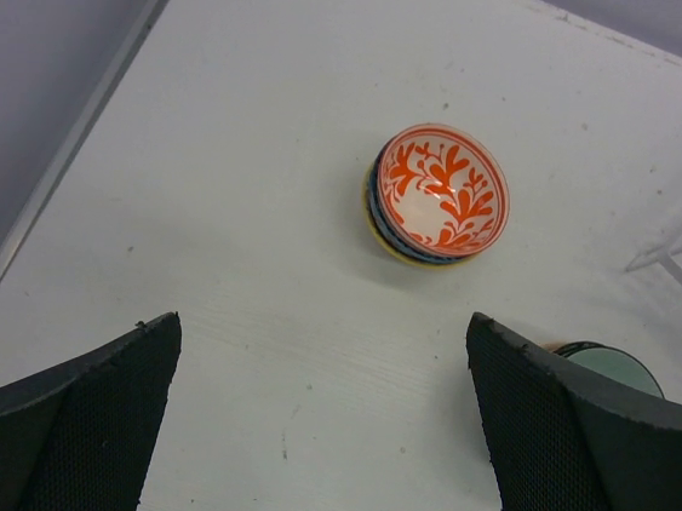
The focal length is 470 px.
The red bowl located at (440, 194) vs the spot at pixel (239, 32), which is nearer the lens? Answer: That's the red bowl located at (440, 194).
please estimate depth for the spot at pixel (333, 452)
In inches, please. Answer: It's about 14.8 inches away.
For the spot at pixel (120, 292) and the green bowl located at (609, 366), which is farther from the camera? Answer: The spot at pixel (120, 292) is further away.
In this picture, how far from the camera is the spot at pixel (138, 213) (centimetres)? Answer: About 41.4 centimetres from the camera.
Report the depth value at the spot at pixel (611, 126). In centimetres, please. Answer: It's roughly 53.4 centimetres from the lens.
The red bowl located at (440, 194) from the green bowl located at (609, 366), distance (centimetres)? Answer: About 19.5 centimetres.
